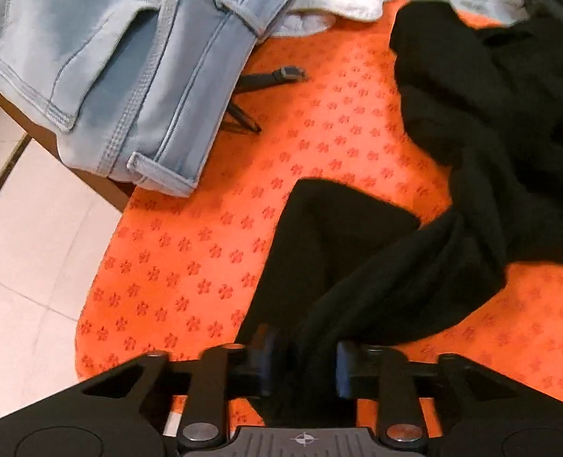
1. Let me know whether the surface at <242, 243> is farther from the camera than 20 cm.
yes
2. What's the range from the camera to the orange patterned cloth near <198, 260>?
It's about 26.5 cm away.
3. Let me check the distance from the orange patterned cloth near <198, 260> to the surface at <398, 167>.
The distance is about 18.6 cm.
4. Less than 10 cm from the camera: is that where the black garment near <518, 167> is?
no
